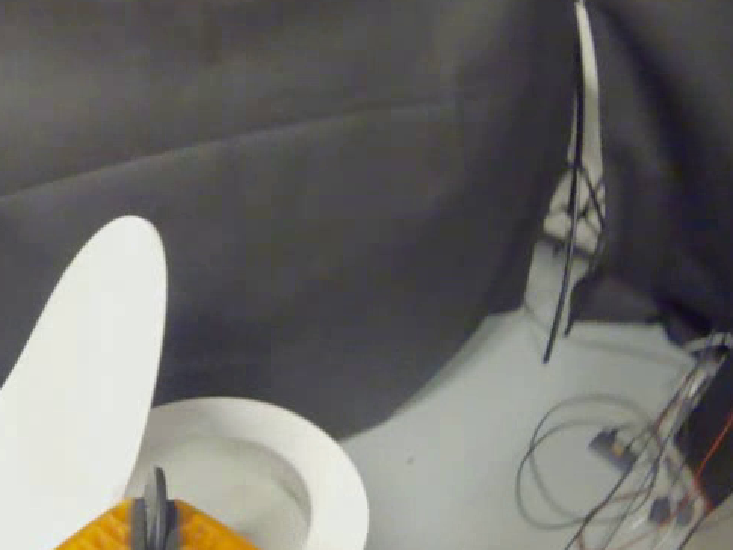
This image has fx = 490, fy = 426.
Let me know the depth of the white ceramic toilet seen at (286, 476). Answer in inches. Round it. 18
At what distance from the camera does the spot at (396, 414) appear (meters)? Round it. 0.88
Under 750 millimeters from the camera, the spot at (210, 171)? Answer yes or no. Yes
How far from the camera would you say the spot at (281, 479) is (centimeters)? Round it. 46
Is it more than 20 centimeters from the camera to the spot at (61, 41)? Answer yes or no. Yes
